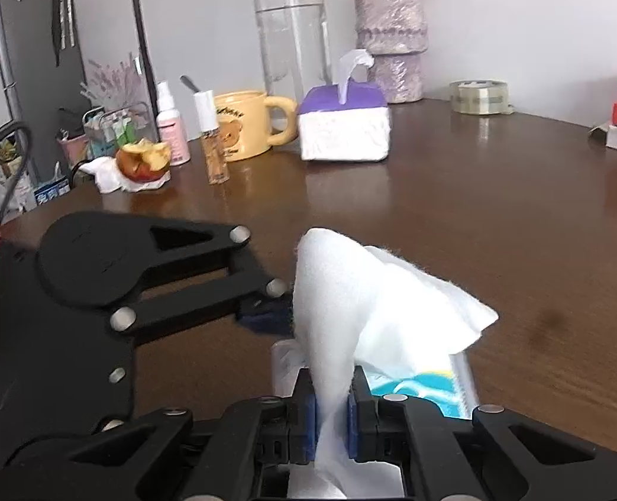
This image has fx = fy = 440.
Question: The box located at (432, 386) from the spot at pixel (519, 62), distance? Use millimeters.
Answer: Approx. 719 millimetres.

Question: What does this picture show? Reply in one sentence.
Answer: A black robotic gripper holds a white tissue above a dark brown table, with a yellow mug, a partly eaten apple, a roll of tape and other items in the background.

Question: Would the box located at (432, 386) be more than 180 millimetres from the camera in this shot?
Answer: No.

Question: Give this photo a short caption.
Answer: Robot gripper pulling a white tissue

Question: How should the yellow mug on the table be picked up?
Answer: By its handle, keeping it upright

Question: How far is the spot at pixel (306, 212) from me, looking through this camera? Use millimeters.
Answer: Approx. 412 millimetres.

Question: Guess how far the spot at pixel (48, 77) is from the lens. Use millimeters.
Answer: Approx. 2258 millimetres.

